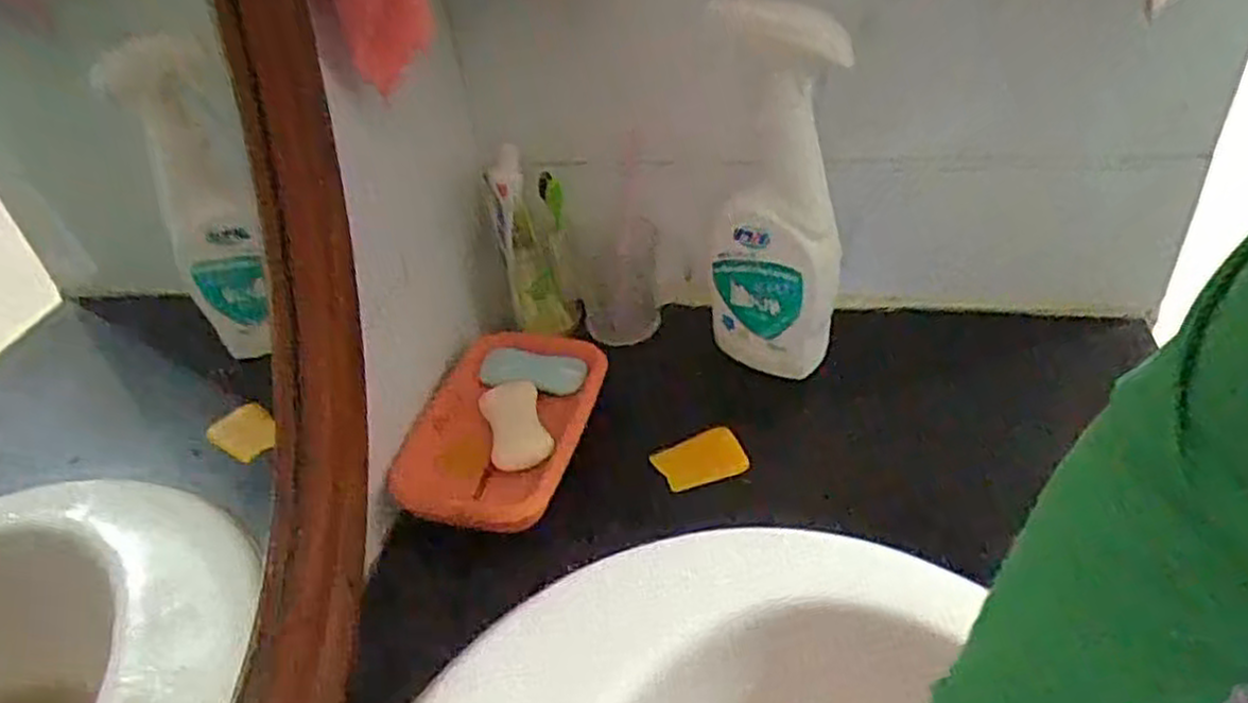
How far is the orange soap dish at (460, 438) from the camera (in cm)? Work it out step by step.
Endpoints: (543, 334), (448, 524)
Physical span ≈ 16.0 cm
Span in the image = sqrt((543 - 448)^2 + (524 - 334)^2) = 212 px
Focal length ≈ 830 px
Depth = focal length * physical span / span in the image = 830 * 16.0 / 212 = 62.6 cm
